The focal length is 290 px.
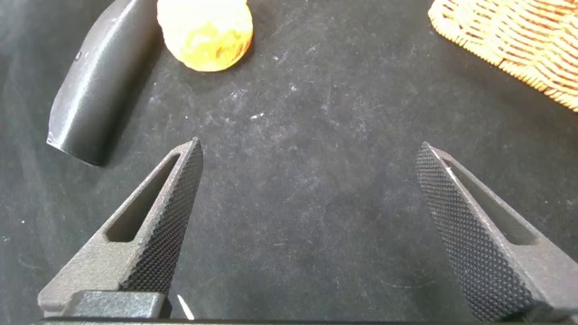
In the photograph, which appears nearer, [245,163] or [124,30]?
[245,163]

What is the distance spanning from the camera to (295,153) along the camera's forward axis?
0.216 metres

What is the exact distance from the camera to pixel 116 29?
0.839ft

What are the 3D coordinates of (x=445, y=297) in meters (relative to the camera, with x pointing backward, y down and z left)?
(-0.165, 0.075, -0.090)

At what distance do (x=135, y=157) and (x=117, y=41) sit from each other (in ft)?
0.343

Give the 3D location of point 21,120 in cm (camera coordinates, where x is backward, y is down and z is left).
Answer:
(-30.2, -4.7, 27.6)

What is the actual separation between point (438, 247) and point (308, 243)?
0.079 metres

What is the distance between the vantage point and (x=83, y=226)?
0.789 ft

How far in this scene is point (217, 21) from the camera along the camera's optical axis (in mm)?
226

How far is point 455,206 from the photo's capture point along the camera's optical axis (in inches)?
3.86

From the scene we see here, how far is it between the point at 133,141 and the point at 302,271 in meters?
0.184

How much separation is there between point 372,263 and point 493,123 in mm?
121

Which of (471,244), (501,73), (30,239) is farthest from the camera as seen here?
(30,239)

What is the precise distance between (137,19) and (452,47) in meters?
0.265

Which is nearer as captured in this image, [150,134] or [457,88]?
[457,88]

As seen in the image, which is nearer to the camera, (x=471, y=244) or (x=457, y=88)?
(x=471, y=244)

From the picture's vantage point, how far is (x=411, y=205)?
0.185 m

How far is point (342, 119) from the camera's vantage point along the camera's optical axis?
215 millimetres

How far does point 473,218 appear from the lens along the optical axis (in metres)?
0.088

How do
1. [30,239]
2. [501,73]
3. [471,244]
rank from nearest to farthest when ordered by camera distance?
[471,244]
[501,73]
[30,239]

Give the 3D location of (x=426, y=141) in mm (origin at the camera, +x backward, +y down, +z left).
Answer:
(-196, -16, -94)

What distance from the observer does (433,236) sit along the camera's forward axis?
177 mm

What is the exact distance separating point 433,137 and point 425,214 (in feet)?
0.172
